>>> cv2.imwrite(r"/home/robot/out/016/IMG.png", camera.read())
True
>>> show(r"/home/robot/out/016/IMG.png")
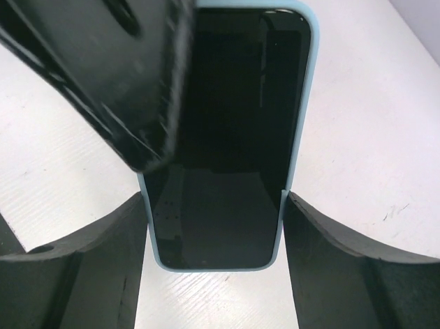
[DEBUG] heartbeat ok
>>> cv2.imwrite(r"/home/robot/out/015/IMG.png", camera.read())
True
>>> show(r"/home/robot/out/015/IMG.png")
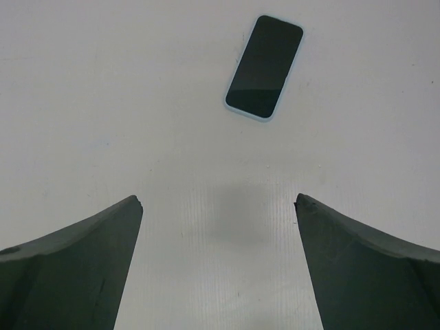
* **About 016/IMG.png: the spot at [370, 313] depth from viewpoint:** 6.5cm.
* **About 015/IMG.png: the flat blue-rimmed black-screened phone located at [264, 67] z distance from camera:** 37.5cm.
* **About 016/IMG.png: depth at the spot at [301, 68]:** 10.4cm.
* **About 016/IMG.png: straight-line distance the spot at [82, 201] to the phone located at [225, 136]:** 27.4cm.
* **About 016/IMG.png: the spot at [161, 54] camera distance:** 6.3cm.
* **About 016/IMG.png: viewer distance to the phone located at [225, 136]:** 11.8cm.
